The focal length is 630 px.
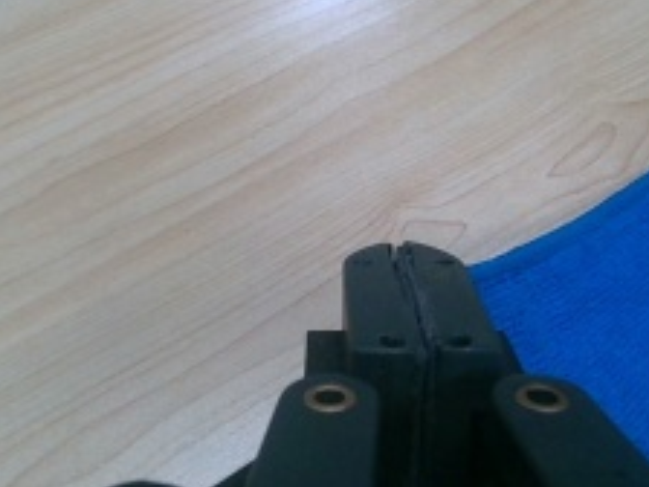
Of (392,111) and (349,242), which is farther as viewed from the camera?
(392,111)

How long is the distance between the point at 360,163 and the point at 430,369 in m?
0.143

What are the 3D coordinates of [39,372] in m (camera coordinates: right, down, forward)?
(-0.081, 0.037, 0.179)

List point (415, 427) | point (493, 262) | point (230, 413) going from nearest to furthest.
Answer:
point (415, 427), point (230, 413), point (493, 262)

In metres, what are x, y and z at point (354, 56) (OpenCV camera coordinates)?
(0.012, -0.072, 0.243)

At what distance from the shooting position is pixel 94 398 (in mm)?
176

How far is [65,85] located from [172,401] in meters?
0.127

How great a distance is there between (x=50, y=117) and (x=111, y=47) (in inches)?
1.50

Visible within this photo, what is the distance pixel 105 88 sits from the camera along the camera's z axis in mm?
231

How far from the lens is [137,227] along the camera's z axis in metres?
0.203

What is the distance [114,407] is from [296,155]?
0.101 meters

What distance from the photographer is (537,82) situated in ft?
0.786

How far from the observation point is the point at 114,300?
19.1 centimetres

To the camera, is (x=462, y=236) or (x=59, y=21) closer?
(x=462, y=236)

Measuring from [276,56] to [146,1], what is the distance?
60 mm

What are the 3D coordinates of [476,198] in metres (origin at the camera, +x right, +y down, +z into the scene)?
(0.051, -0.015, 0.213)

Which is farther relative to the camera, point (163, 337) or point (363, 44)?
point (363, 44)

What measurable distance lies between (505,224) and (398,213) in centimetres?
3.6

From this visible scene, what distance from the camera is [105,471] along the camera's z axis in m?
0.166

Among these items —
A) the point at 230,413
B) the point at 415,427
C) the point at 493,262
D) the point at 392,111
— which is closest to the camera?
the point at 415,427

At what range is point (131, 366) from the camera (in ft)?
0.593

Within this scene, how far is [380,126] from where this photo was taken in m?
0.227

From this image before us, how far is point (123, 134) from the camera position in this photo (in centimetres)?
22.1
